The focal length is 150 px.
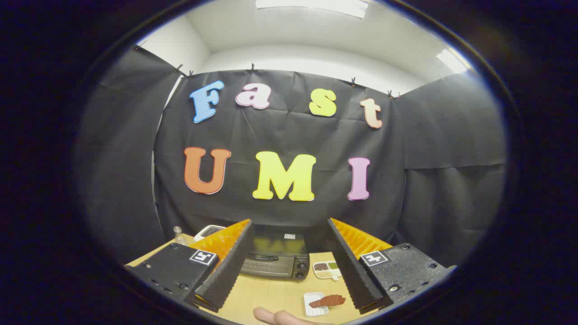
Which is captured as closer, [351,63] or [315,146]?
[315,146]

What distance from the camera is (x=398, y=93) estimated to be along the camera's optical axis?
3.365 ft

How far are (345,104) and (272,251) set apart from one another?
109.9 cm

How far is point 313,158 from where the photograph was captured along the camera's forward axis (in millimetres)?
850

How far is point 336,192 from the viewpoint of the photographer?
32.17 inches

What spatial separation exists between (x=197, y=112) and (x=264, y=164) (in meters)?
0.66

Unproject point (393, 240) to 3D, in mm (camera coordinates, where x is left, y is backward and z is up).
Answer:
(-793, -766, -688)

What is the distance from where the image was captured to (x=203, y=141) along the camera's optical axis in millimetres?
769

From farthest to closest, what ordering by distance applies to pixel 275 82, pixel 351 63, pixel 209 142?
pixel 351 63
pixel 275 82
pixel 209 142

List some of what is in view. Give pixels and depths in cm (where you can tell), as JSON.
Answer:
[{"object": "wooden table", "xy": [271, 293]}, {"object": "dark toaster oven", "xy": [275, 257], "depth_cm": 40.3}, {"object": "small bottle", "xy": [179, 235]}, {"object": "small white tray", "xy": [310, 298]}, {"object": "white divided dish", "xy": [327, 268], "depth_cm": 50.5}]

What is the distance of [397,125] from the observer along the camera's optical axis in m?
0.92

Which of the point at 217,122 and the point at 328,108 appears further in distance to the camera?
the point at 328,108

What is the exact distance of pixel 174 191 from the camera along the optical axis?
2.260 ft

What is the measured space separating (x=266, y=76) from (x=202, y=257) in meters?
1.19

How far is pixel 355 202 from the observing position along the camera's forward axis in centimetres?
81.8

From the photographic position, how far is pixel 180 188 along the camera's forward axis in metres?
0.70

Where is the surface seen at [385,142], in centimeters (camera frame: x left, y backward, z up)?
(-67.3, -89.6, 18.2)

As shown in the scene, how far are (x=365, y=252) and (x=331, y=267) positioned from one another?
2.240 feet
